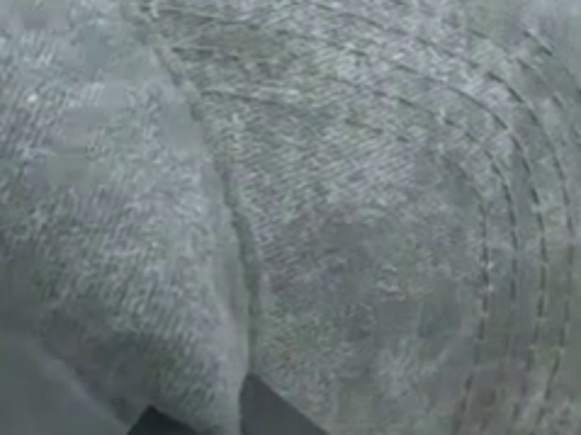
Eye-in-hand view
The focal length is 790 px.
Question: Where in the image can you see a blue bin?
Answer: Not in this picture.

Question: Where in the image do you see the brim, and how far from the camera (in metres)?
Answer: (x=463, y=198), 0.12 meters

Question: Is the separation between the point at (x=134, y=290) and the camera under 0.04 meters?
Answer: Nope.

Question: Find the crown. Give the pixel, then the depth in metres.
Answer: (x=205, y=404), 0.09 meters

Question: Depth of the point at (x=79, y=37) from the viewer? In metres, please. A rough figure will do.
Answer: 0.10

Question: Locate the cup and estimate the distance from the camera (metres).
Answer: Not in view.

